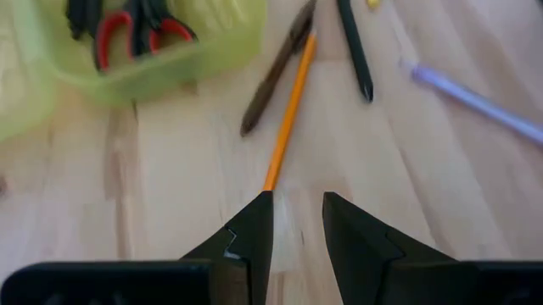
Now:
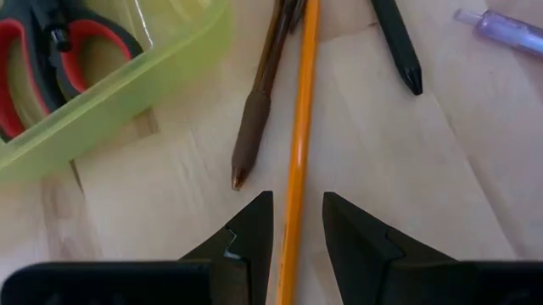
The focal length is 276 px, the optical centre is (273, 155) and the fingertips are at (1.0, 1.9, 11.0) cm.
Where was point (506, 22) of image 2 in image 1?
[431, 72]
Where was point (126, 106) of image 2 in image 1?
[179, 72]
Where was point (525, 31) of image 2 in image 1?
[443, 79]
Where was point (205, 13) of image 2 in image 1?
[245, 27]
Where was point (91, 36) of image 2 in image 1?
[170, 29]
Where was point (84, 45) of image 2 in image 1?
[164, 33]
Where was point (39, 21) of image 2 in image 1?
[145, 13]
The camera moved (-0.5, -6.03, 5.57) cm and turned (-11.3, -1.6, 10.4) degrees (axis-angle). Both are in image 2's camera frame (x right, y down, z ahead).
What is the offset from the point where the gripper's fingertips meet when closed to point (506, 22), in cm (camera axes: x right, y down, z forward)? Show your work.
Same point in image 1: (431, 72)
Lens distortion: small
Corrected for the turn = (431, 72) rotated by (11.3, 1.6, -10.4) degrees = (432, -26)
Shift in x = 432 − 506 = -74 px
Pixels from centre = 432 − 273 = 159 px
Depth = (focal length × move right − pixels from centre × move ahead) / shift = (276 × (-0.5) − 159 × 5.57) / (-74) = (-138 − 885.63) / (-74) = -1023.63 / (-74) = 13.8 cm
Right of the camera ≈ 11.8 cm
Down from the camera ≈ -6.8 cm
Offset = (right, down, depth) − fingertips = (11.8, -6.8, 13.8) − (1.0, 1.9, 11.0) = (10.8, -8.7, 2.8) cm
Is that point where the fingertips would close? no
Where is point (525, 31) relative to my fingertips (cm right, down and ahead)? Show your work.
Same point in image 1: (443, 79)
Lens distortion: small
Corrected for the turn = (443, 79) rotated by (11.3, 1.6, -10.4) degrees = (446, -20)
Shift in x = 446 − 525 = -79 px
Pixels from centre = 446 − 273 = 173 px
Depth = (focal length × move right − pixels from centre × move ahead) / shift = (276 × (-0.5) − 173 × 5.57) / (-79) = (-138 − 963.61) / (-79) = -1101.61 / (-79) = 13.9 cm
Right of the camera = (x − centre x) × depth / focal length = (525 − 273) × 13.9 / 276 = 12.7 cm
Down from the camera = (y − centre y) × depth / focal length = (31 − 155) × 13.9 / 276 = -6.2 cm
Offset = (right, down, depth) − fingertips = (12.7, -6.2, 13.9) − (1.0, 1.9, 11.0) = (11.7, -8.1, 2.9) cm
Is that point where the fingertips would close? no
